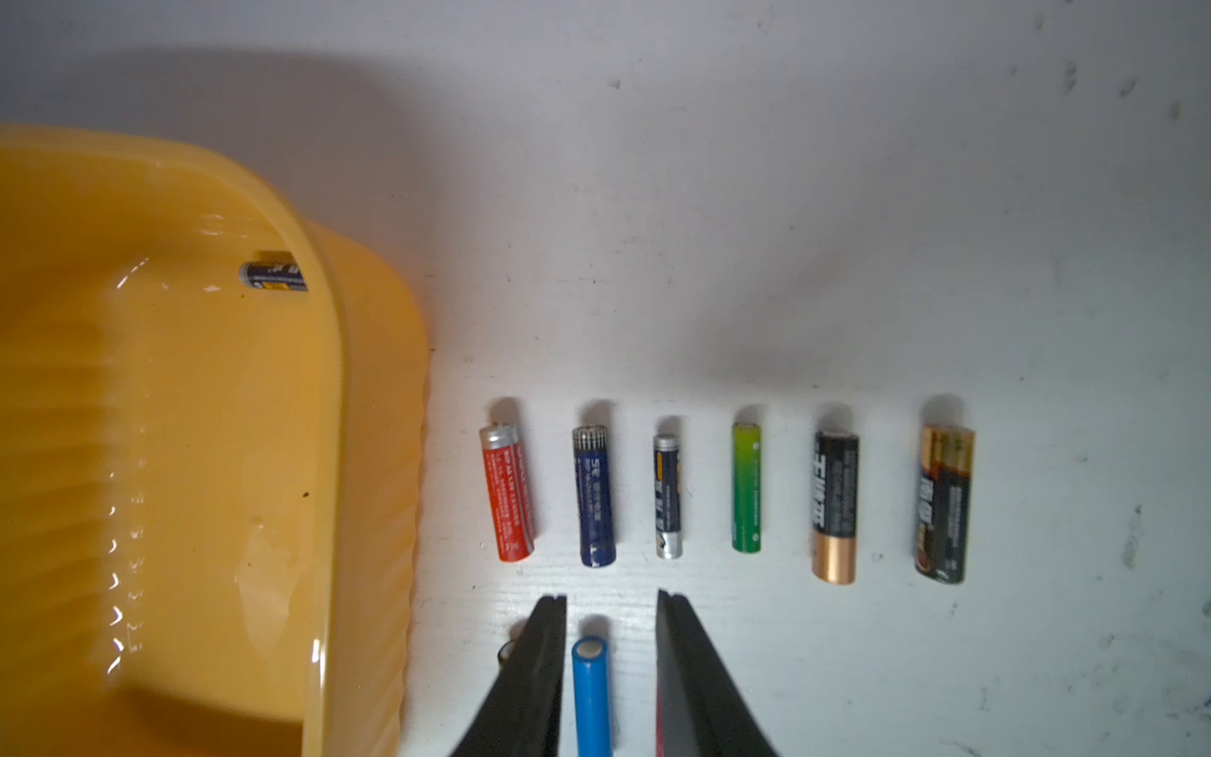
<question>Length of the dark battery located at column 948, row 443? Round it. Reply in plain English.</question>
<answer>5 centimeters end to end.</answer>
